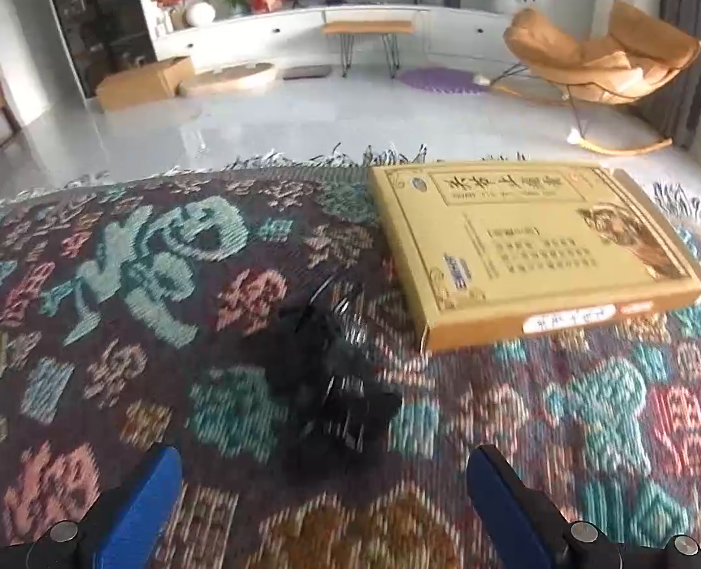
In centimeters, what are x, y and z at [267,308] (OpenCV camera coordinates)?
(-4.1, 1.2, 19.4)

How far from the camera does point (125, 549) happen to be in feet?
0.20

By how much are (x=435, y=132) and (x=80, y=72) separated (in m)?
2.78

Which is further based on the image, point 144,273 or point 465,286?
point 144,273

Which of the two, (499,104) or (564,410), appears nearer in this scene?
(564,410)

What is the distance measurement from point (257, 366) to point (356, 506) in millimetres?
75

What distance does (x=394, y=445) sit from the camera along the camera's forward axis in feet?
0.47

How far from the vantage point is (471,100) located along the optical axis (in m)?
1.69

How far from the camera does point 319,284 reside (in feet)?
0.66

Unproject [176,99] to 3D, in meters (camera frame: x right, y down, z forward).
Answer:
(-1.036, -1.181, 2.137)

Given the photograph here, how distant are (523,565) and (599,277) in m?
0.15

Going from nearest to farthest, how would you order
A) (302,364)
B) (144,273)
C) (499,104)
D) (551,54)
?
(302,364)
(144,273)
(551,54)
(499,104)

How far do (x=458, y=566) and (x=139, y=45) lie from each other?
3167 mm

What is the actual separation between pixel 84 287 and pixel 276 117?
66.06 inches

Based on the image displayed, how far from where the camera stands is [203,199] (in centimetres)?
26.4

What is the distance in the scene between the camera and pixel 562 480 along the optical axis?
0.12 m

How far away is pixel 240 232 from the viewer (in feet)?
0.77

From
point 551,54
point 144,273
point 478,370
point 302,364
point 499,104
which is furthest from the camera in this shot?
point 499,104

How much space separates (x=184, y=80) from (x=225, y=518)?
2.71 m

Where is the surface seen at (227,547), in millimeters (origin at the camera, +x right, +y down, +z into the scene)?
(-43, 93, 116)

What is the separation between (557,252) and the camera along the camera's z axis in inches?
7.28

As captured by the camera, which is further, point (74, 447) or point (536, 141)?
point (536, 141)

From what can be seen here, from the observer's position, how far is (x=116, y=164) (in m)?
1.64
